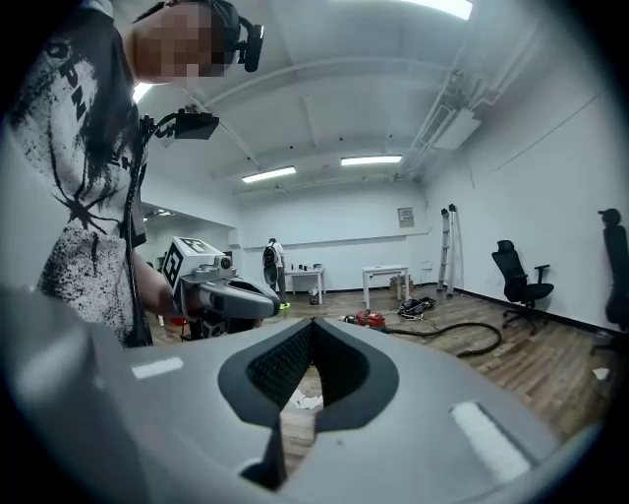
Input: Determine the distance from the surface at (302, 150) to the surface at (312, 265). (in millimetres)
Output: about 2850 millimetres
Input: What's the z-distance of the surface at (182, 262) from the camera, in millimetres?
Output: about 174 millimetres
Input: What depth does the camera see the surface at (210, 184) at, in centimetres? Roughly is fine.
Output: about 322 centimetres
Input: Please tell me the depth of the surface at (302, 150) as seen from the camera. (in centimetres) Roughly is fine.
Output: about 288 centimetres
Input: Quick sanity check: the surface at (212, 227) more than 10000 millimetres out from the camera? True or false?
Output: false
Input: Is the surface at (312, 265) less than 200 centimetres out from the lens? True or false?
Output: false
